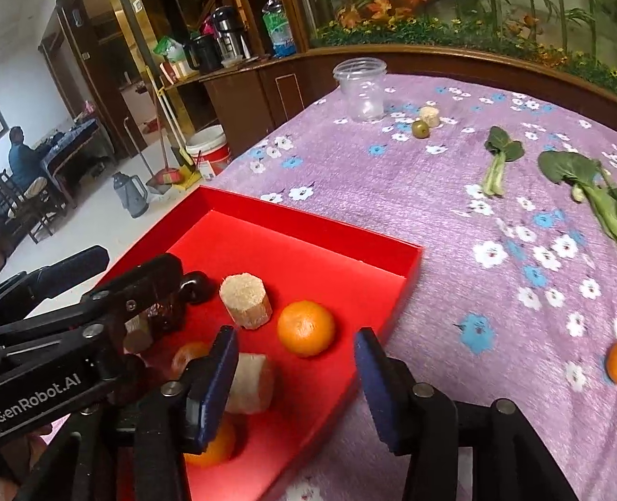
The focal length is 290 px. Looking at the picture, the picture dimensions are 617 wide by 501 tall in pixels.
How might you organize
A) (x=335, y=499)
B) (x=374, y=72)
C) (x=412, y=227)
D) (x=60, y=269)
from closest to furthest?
(x=335, y=499) → (x=60, y=269) → (x=412, y=227) → (x=374, y=72)

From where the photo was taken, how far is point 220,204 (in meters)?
0.289

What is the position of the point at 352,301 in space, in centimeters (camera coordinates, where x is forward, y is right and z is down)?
(19.6, 3.1, 3.5)

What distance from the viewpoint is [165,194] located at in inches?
78.11

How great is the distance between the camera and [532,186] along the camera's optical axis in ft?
0.770

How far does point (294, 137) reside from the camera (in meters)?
0.388

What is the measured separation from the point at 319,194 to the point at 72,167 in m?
4.025

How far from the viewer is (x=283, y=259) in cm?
23.6

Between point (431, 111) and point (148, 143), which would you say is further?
point (148, 143)

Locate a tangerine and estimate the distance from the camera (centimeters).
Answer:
[306,328], 16.3 centimeters

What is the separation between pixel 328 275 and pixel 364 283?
0.028 meters

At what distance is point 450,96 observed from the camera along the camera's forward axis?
426 mm

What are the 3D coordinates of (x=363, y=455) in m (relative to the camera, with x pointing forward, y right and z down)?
(0.126, 0.031, 0.110)

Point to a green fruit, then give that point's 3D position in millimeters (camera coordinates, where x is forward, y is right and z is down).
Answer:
(419,128), at (324, 141, -153)

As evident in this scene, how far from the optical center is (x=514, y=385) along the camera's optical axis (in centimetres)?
12.8

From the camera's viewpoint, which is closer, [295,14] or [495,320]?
[495,320]

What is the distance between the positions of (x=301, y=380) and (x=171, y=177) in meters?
2.210

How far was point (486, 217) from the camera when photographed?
8.66 inches

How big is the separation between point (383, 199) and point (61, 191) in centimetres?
360.7
